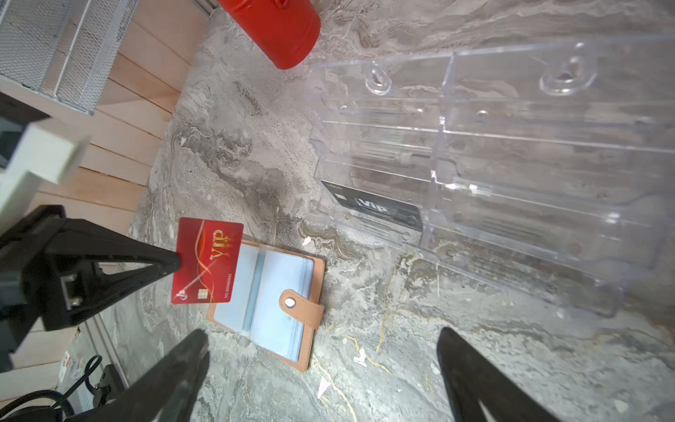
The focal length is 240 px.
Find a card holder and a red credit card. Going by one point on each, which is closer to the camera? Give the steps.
Card holder: at (265, 304), depth: about 26.7 cm
Red credit card: at (209, 241), depth: about 20.8 cm
Compare the depths: 20.8 < 26.7
Answer: red credit card
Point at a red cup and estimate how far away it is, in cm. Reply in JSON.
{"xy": [282, 24], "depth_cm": 30.1}
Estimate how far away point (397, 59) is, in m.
0.26
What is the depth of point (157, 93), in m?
0.56
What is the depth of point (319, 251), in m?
0.26
